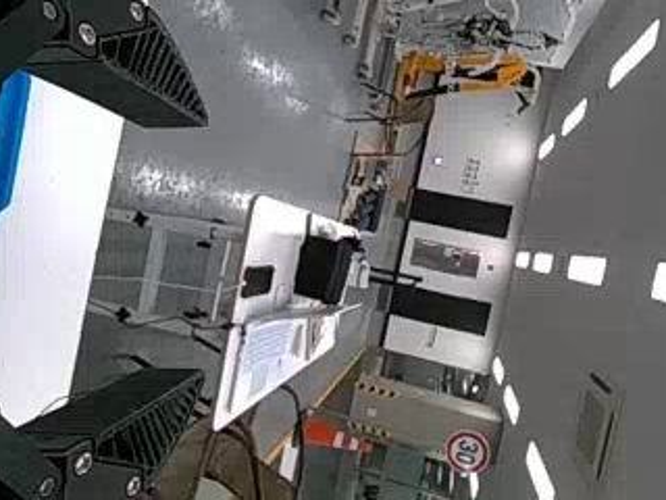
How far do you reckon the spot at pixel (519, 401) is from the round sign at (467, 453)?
approx. 2.45 meters
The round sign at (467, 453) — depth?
approx. 4.48 meters
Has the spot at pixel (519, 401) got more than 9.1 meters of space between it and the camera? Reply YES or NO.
NO
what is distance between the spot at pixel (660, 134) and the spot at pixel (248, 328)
approx. 4.07 meters
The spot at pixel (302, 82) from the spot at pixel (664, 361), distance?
approx. 3.03 meters
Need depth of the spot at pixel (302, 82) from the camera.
approx. 3.01 meters
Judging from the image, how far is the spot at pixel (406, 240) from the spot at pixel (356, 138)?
approx. 5.61 meters
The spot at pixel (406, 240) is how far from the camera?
approx. 9.94 meters
